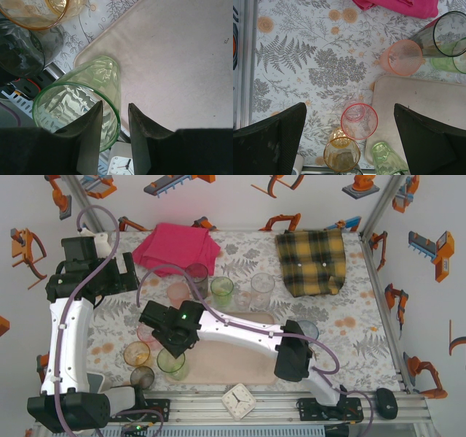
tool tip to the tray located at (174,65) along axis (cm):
10
